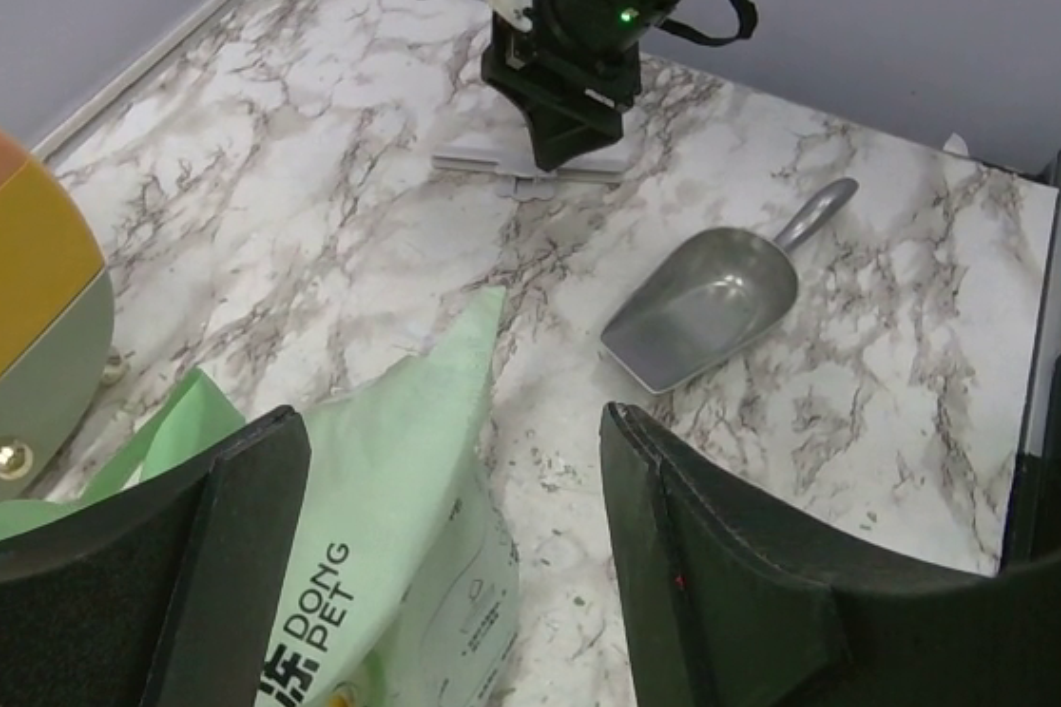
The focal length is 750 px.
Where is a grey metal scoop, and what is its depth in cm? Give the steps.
Location: (723, 289)
Edges: (708, 231), (772, 328)
Apparent size = √((772 - 708)² + (328 - 231)²) = 116 px
Real size ≈ 7.7 cm
Distance = focal length · real size / apparent size = 750 · 7.7 / 116 = 49.8 cm
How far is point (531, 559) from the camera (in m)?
0.423
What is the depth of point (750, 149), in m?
0.593
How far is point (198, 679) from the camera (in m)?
0.092
